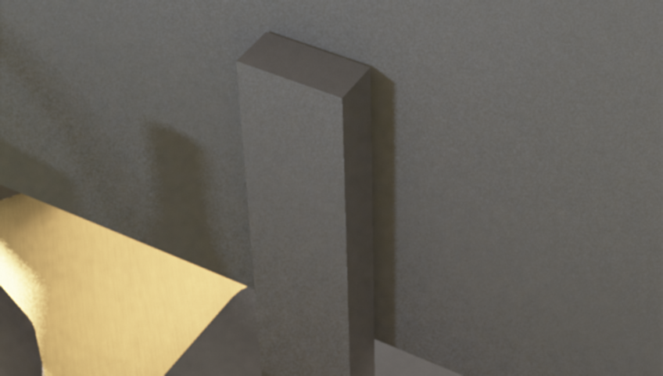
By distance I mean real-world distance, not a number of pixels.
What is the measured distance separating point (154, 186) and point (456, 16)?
0.245 metres

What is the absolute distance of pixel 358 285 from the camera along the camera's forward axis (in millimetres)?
829

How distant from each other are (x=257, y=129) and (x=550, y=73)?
0.148m

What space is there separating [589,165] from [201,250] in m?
0.261

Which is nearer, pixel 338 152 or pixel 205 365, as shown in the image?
pixel 338 152

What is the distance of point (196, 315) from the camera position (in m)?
1.032

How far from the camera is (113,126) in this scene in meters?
0.883

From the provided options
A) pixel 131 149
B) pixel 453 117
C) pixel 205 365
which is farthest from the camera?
pixel 205 365

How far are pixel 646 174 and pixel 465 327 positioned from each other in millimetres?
157

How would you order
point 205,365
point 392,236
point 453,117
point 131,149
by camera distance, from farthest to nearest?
point 205,365 > point 131,149 > point 392,236 > point 453,117

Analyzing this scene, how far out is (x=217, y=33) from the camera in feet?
2.615

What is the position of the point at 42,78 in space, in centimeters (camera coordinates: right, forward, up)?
(-15.2, 89.0, 5.7)

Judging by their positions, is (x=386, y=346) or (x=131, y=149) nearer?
(x=131, y=149)

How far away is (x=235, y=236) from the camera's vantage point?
885 millimetres

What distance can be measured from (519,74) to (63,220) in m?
0.466

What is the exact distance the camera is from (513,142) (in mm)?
739

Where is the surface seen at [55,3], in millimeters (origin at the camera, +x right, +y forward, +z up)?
(-138, 847, 92)

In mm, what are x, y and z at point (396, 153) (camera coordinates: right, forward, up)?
(30, 782, 16)

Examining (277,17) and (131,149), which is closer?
(277,17)

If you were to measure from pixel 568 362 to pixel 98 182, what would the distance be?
0.913 feet

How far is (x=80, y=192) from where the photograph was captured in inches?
36.80

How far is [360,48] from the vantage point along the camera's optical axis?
0.754m

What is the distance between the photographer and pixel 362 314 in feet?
2.776
